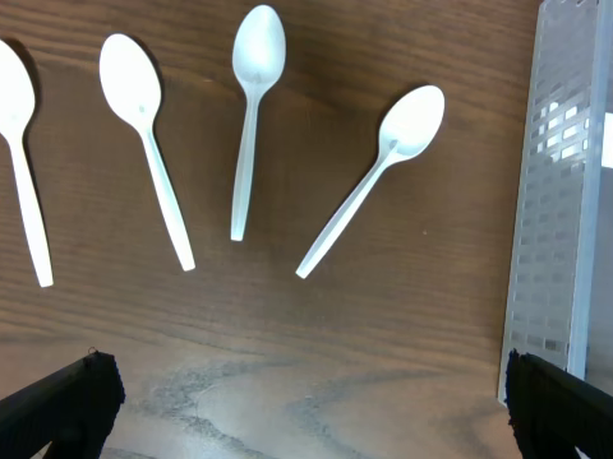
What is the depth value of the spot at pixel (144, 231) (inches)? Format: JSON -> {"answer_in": 11.3}
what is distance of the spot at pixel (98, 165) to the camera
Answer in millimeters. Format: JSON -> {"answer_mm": 288}
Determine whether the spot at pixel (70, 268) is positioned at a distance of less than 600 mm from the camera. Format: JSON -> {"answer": true}
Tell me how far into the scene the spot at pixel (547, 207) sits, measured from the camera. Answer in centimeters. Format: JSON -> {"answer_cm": 27.2}
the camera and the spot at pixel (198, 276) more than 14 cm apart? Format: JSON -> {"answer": true}
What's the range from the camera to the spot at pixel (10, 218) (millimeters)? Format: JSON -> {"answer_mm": 278}
